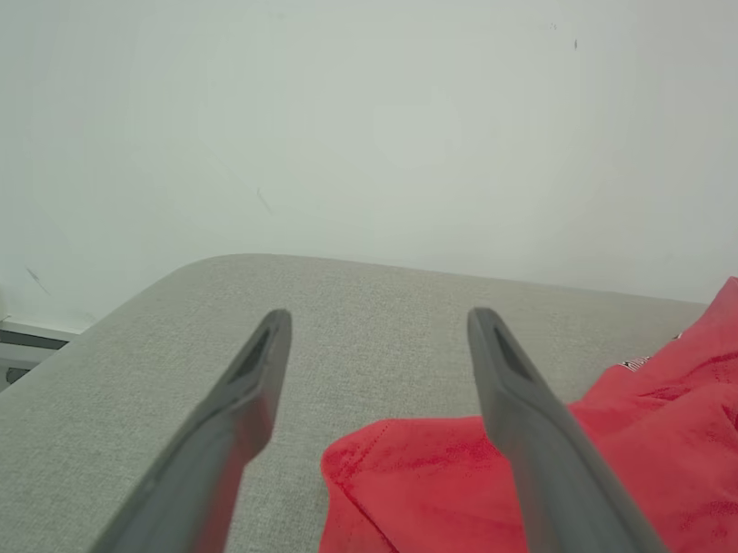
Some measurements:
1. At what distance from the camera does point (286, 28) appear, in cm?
approximately 58.0 centimeters
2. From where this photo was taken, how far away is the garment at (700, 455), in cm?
approximately 17.2 centimeters
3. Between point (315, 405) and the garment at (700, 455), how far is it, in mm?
approximately 204 millimeters
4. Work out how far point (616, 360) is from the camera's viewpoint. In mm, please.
approximately 326 millimeters
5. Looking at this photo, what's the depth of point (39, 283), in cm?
approximately 80.2 centimeters
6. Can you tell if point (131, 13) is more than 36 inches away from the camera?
no
